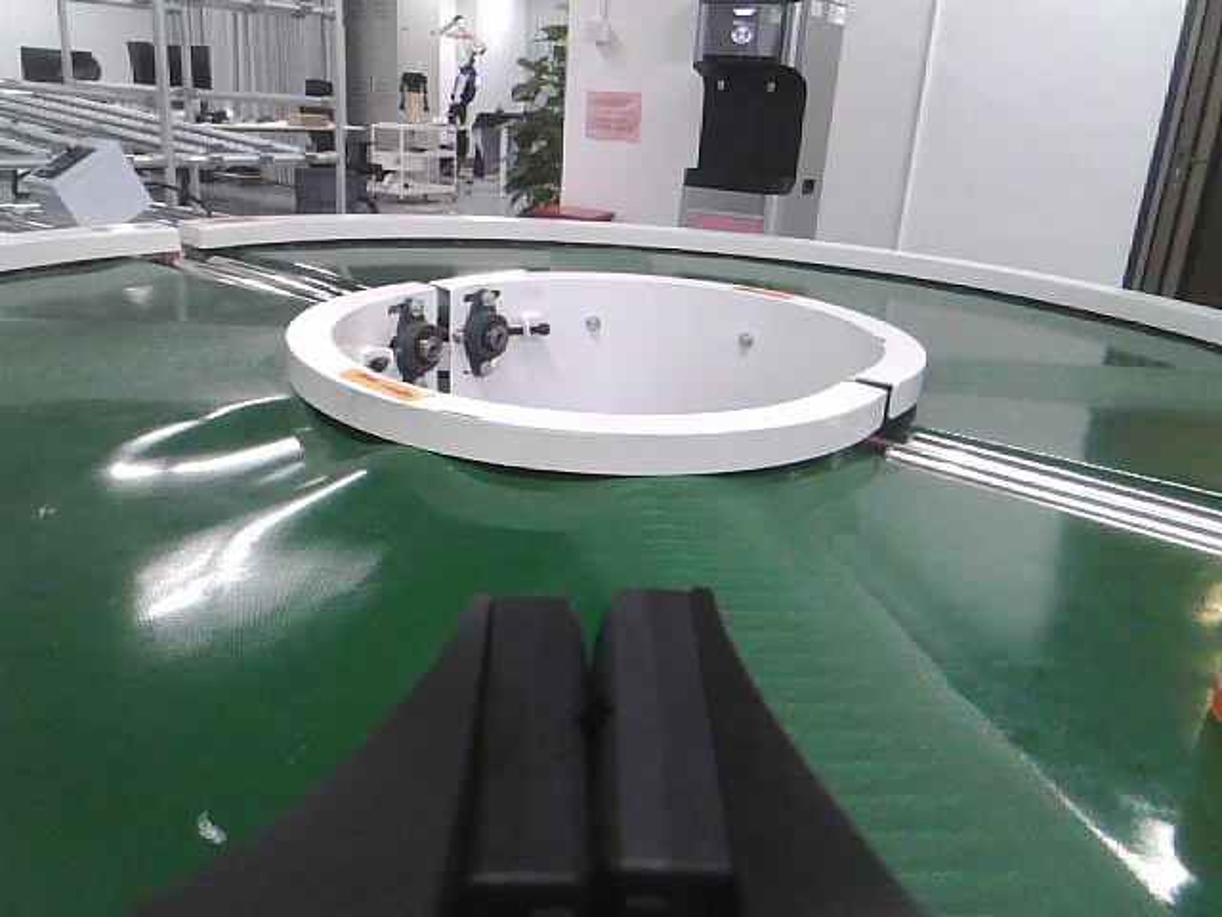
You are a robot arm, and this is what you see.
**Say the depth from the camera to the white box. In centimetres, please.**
around 161.1 cm

